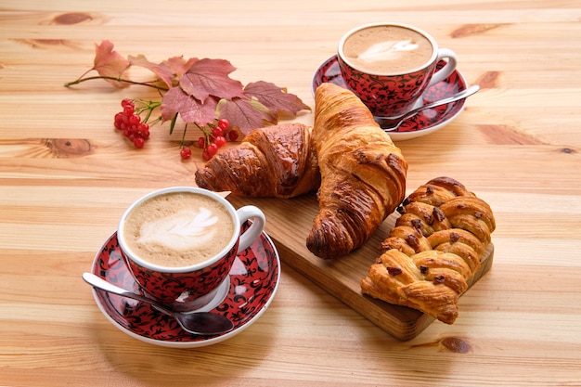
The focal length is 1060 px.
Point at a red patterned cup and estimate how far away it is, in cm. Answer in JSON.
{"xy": [186, 244], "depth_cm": 81.2}
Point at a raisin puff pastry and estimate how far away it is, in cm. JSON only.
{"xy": [432, 250], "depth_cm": 84.6}
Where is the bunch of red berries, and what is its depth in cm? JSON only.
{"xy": [212, 139], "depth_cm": 105.9}
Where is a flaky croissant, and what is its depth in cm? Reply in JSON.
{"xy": [351, 173], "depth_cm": 89.3}
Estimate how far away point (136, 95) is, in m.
1.136
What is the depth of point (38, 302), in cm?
88.2
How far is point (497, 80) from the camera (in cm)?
114.1
